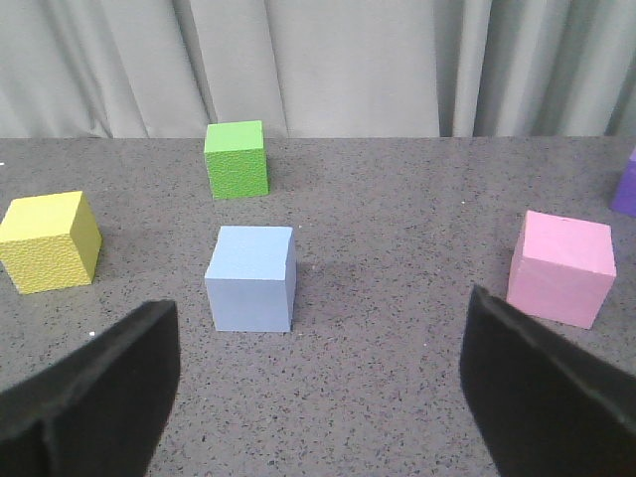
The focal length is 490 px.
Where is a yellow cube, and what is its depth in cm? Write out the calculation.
Position in the image: (50, 233)
Opposite edges: (44, 196), (55, 288)
Span in the image = sqrt((55 - 44)^2 + (288 - 196)^2) = 93 px
Real span ≈ 8.3 cm
Depth = focal length * real span / span in the image = 490 * 8.3 / 93 = 43.7 cm
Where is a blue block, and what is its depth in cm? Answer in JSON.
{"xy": [250, 275], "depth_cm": 35.5}
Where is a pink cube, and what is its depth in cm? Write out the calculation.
Position in the image: (563, 268)
Opposite edges: (551, 319), (575, 219)
Span in the image = sqrt((575 - 551)^2 + (319 - 219)^2) = 103 px
Real span ≈ 8.1 cm
Depth = focal length * real span / span in the image = 490 * 8.1 / 103 = 38.5 cm
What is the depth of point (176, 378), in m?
0.104
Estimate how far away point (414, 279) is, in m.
0.431
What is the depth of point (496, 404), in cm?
9.4
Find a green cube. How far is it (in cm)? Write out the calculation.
Position in the image: (235, 144)
Opposite edges: (231, 122), (238, 196)
Span in the image = sqrt((238 - 231)^2 + (196 - 122)^2) = 74 px
Real span ≈ 8.3 cm
Depth = focal length * real span / span in the image = 490 * 8.3 / 74 = 55.0 cm
